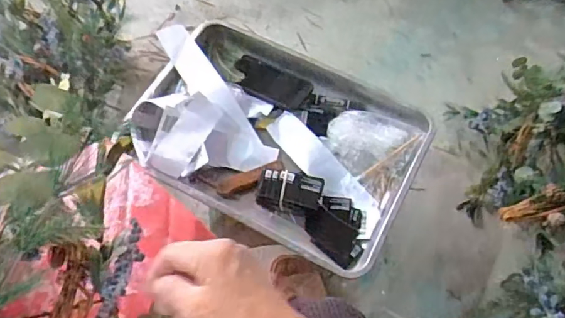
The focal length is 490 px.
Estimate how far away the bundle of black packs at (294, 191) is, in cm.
82.0
